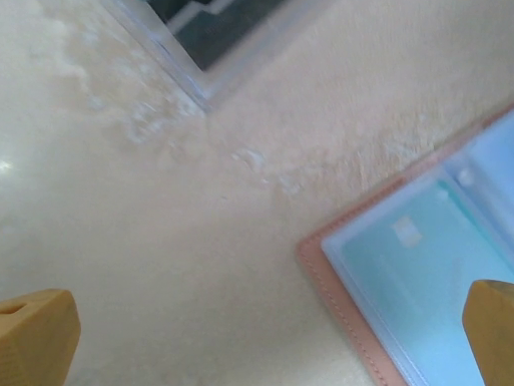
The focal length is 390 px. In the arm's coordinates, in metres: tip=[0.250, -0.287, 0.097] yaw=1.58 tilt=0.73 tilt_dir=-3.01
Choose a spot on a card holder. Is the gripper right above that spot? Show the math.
Card holder: at (343, 297)
Spot straight below the gripper: (285, 286)
Offset right in the picture ≈ 0.024 m
Offset up in the picture ≈ -0.004 m
Picture right, in the arm's axes = (cos(yaw), sin(yaw)) = (cos(1.58), sin(1.58)) = (-0.009, 1.000)
Picture up, in the arm's axes = (-sin(yaw), cos(yaw)) = (-1.000, -0.009)
Move = offset right × picture right + offset up × picture up = 0.024 × (-0.009, 1.000) + (-0.004) × (-1.000, -0.009) = (0.004, 0.024) m
New position = tip + move = (0.250, -0.287) + (0.004, 0.024) = (0.254, -0.263) m
Length of the move = √(0.004² + 0.024²) = 0.024 m
Lined up (within 0.02 m)? 0.024 ≥ 0.02, so no
